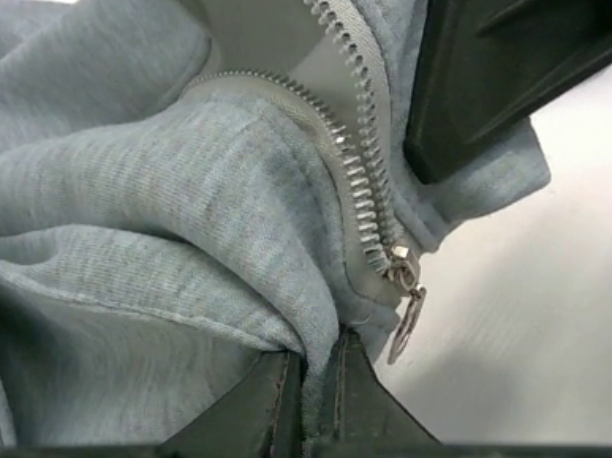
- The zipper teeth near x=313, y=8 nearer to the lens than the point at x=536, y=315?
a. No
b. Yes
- b
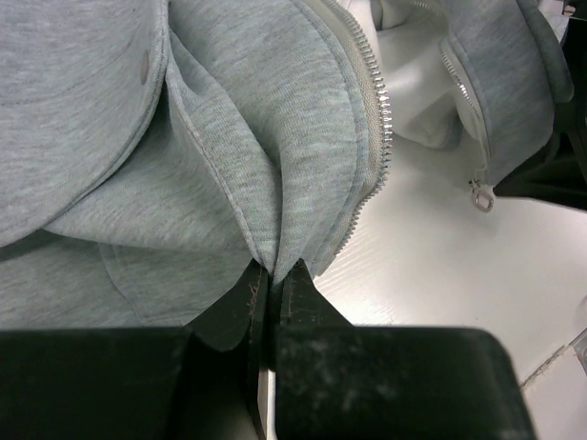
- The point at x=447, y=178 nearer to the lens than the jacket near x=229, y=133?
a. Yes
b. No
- b
